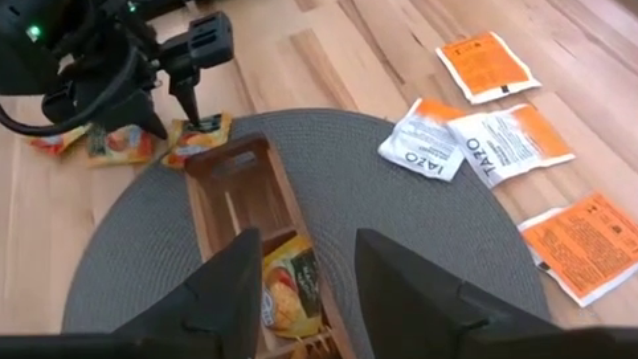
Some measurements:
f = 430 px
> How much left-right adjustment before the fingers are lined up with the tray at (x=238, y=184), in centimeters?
4.0 left
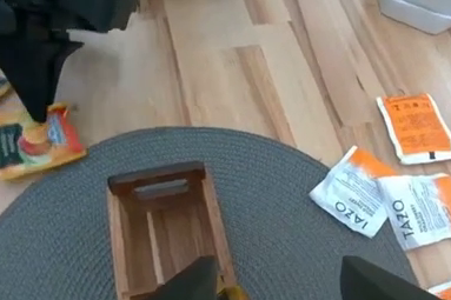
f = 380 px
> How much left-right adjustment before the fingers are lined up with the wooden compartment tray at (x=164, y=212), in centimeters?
8.0 left
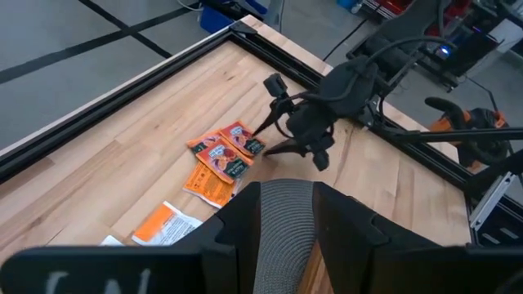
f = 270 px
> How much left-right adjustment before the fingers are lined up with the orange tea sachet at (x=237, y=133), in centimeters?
6.1 left
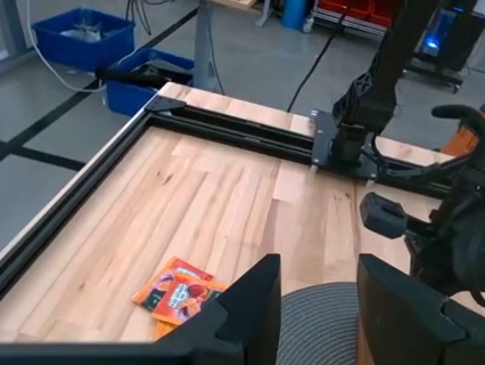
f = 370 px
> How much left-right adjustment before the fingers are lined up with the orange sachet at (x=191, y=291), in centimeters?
12.3 left
